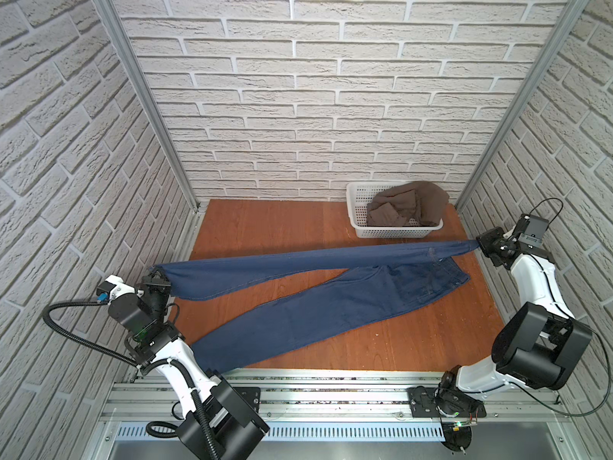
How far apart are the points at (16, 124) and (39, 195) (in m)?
0.129
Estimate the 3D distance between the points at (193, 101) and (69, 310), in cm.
70.2
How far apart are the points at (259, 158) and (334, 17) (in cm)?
53.3
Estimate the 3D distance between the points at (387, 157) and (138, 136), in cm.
87.9
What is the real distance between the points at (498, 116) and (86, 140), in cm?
124.5
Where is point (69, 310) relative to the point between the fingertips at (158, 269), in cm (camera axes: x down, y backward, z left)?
7.5, 13.4, 12.4
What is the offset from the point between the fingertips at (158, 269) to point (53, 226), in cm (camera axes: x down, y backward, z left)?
-11.2, 17.6, 11.9
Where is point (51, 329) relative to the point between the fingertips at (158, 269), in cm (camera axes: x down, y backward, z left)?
7.9, 24.2, 6.1
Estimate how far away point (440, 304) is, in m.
0.947
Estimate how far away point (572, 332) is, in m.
0.433
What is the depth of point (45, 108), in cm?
55.6
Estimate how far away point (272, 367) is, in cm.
81.4
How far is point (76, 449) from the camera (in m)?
0.649
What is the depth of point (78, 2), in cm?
65.0
